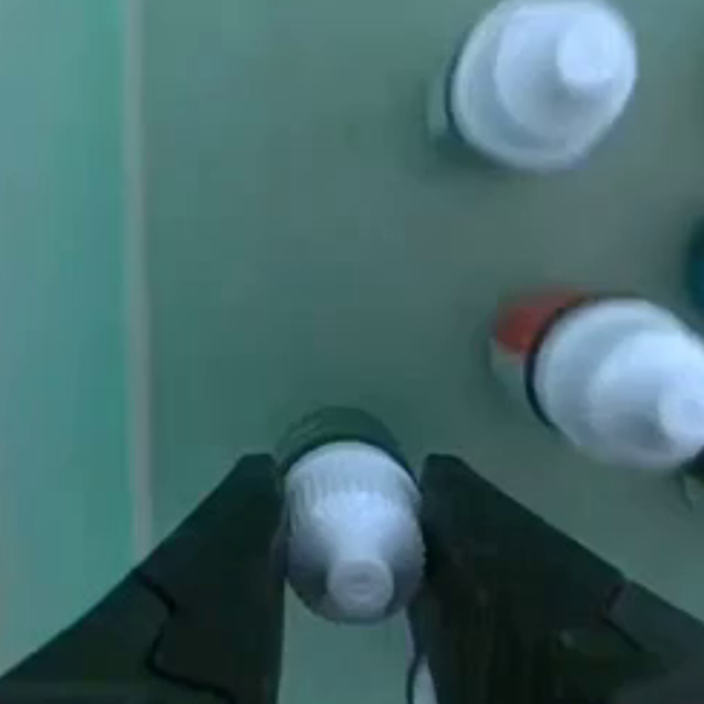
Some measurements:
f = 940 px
What depth does the camera see the small white-capped bottle seen at (538, 81) at (cm)? Return JSON.
Answer:
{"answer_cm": 9.3}
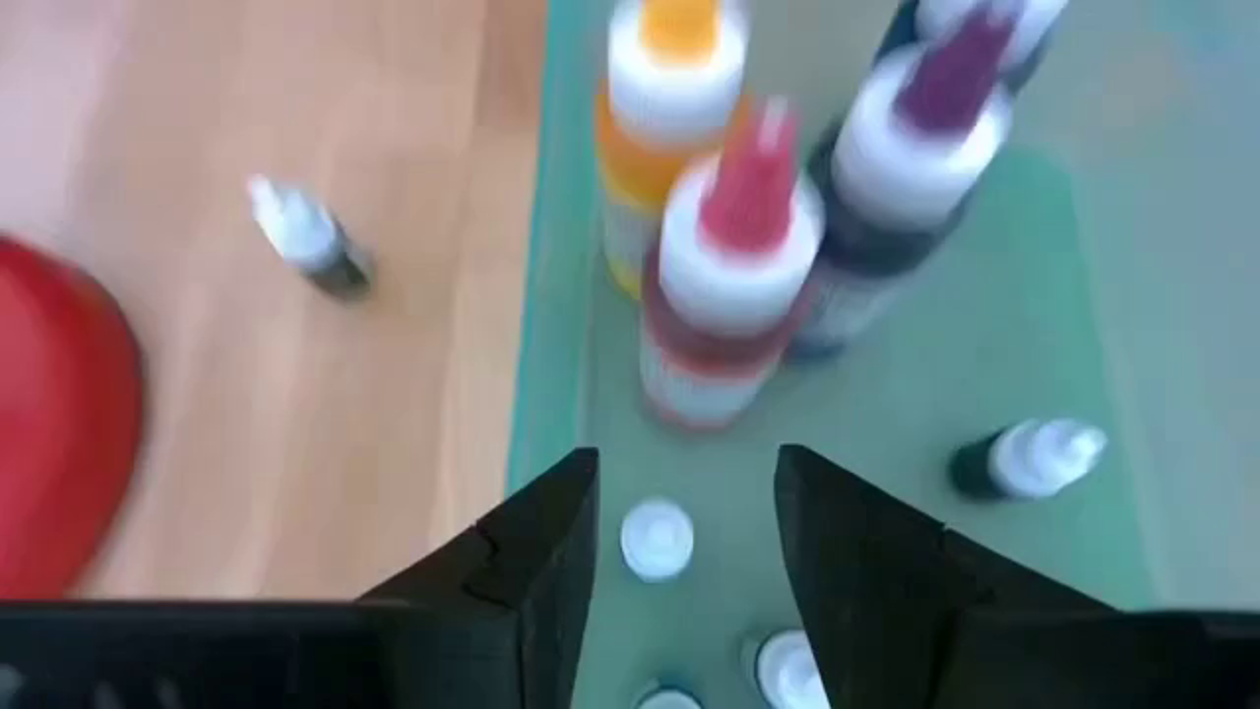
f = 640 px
What depth does the camera see the tiny white-capped bottle seen at (304, 233) at (cm)? Return JSON.
Answer:
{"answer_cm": 18.0}
